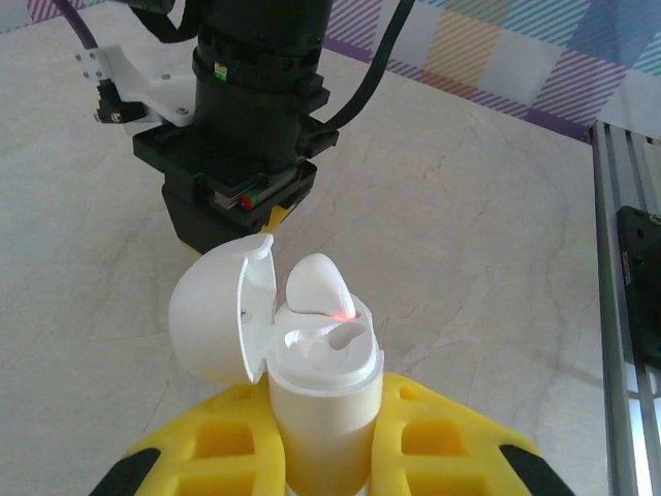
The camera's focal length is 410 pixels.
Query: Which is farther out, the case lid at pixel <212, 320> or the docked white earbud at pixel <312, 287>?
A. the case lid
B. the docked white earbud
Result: B
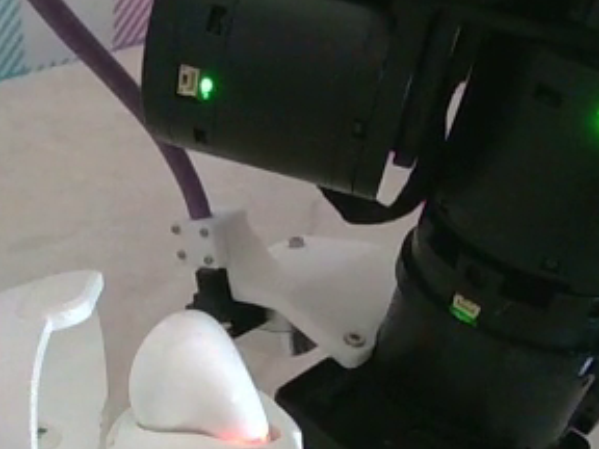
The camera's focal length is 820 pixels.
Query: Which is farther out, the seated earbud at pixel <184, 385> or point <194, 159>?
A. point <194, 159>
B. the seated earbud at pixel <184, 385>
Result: A
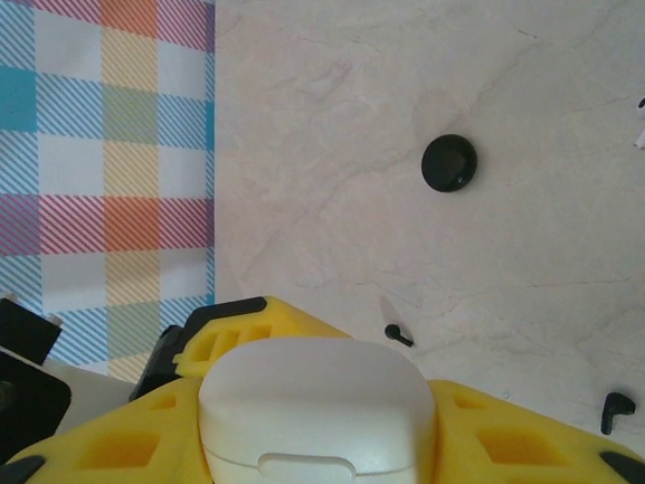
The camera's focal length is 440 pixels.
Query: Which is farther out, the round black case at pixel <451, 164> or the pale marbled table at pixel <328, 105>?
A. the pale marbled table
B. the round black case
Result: A
